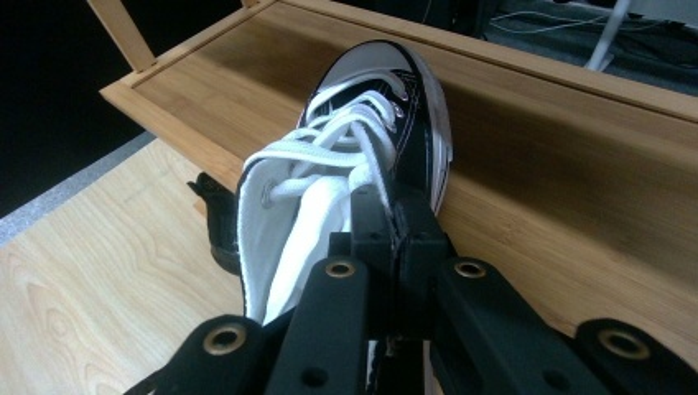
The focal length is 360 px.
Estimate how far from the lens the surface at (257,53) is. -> 33.3 centimeters
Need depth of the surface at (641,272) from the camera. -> 17.1 centimeters
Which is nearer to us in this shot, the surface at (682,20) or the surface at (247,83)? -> The surface at (247,83)
